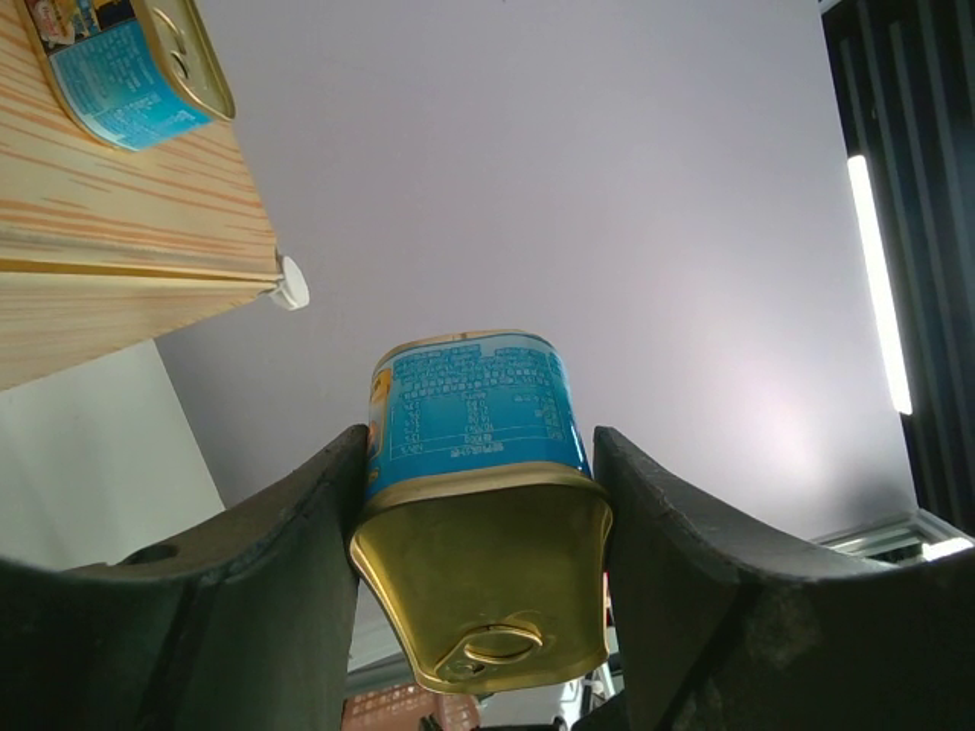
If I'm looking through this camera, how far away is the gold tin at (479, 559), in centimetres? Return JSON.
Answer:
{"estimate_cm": 12.7}
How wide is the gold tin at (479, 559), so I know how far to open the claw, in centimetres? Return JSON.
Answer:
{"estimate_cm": 4.8}
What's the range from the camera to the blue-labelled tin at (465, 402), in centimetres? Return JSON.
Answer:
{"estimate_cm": 12.7}
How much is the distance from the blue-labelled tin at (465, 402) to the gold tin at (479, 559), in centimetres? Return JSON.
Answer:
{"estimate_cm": 3.4}
